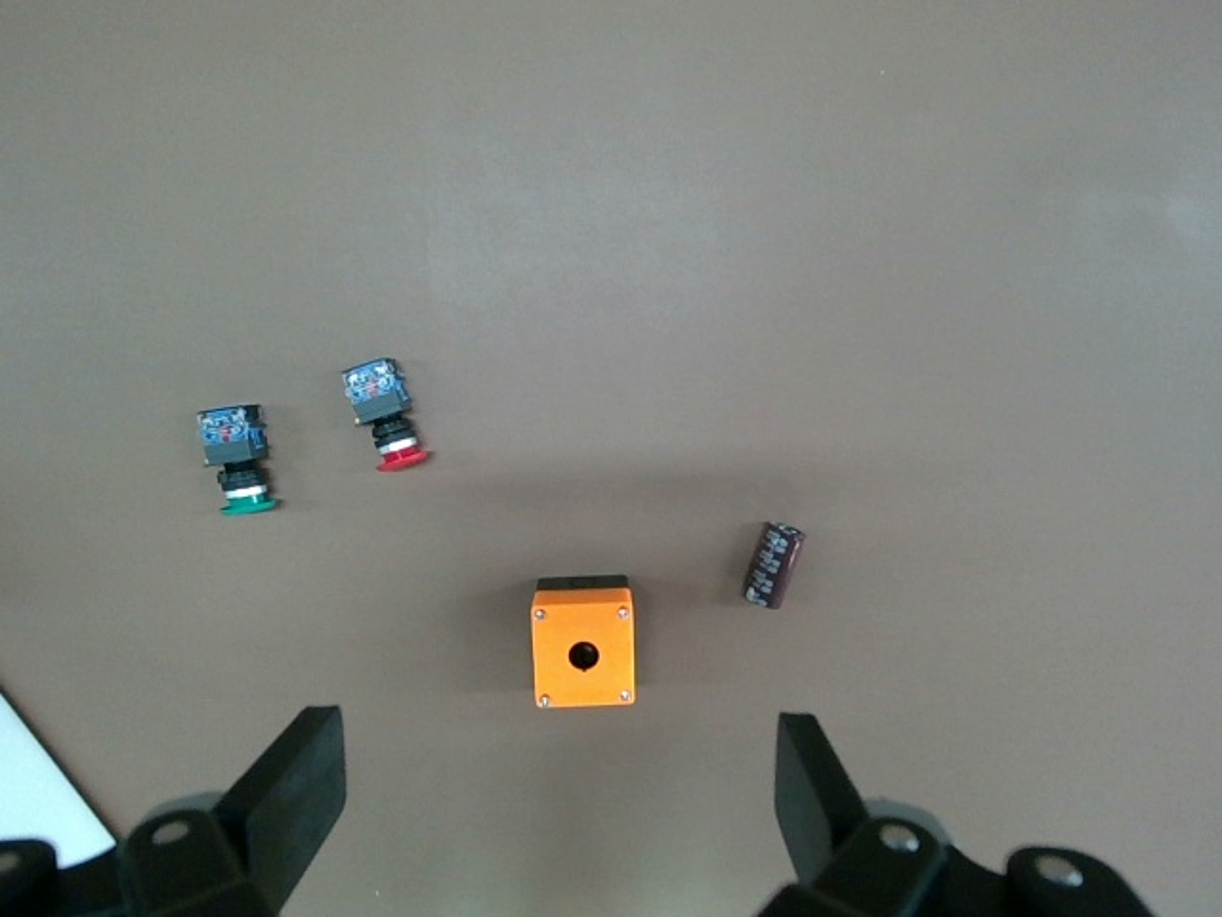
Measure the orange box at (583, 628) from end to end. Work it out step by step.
True size ≈ 9.2 cm
Edges: (582, 578), (585, 706)
Size in the image = sqrt((585 - 582)^2 + (706 - 578)^2) = 128 px
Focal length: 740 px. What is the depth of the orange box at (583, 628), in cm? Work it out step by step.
Depth = focal length * true size / size in the image = 740 * 9.2 / 128 = 53.2 cm
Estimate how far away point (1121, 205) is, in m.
0.545
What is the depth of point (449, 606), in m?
0.584
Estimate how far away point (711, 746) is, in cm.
61.3
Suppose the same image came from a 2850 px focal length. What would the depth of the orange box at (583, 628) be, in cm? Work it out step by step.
Depth = focal length * true size / size in the image = 2850 * 9.2 / 128 = 204.8 cm
